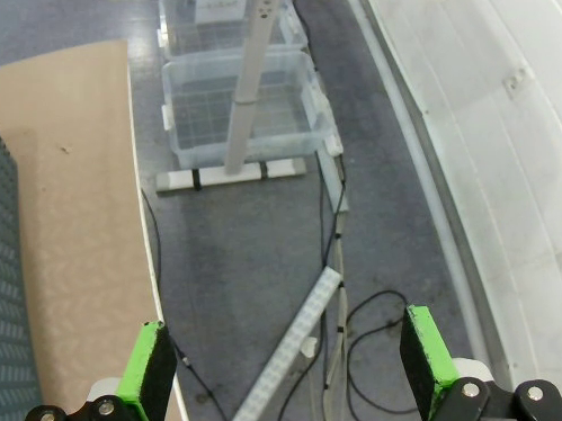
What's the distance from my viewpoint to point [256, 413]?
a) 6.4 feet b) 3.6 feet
b
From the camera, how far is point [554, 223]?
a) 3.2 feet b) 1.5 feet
a
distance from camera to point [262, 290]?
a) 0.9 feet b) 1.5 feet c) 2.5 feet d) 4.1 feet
d
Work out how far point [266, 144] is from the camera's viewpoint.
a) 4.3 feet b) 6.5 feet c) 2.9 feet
a
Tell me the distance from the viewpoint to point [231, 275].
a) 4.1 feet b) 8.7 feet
a
